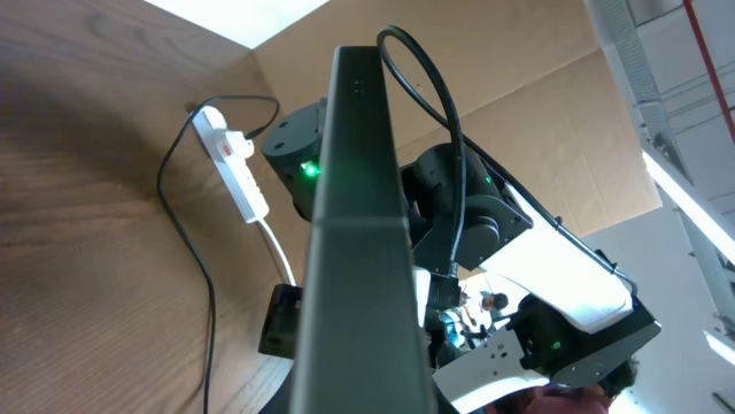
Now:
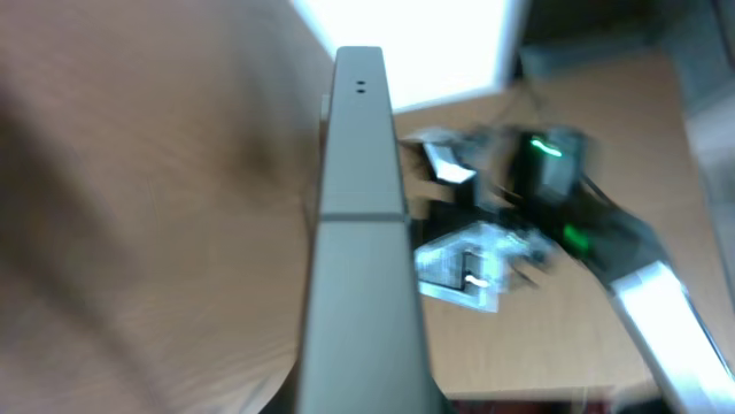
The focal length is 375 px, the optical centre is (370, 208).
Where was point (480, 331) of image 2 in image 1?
hidden
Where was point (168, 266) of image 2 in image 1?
out of view
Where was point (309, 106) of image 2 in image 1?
[137, 83]
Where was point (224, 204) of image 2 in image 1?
[21, 266]
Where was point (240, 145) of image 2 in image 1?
[22, 185]
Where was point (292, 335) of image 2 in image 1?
[191, 344]
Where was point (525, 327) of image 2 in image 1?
hidden
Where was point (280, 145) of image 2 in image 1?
[100, 153]
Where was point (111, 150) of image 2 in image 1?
out of view
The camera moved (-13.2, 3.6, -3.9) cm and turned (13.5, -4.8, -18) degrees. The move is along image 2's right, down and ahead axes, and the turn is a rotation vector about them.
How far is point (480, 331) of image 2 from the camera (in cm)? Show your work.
Same point in image 1: hidden, so can't triangulate
Depth ~ 98.0 cm
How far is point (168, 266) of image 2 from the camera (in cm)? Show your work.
Same point in image 1: out of view, so can't triangulate
Depth ~ 27.5 cm
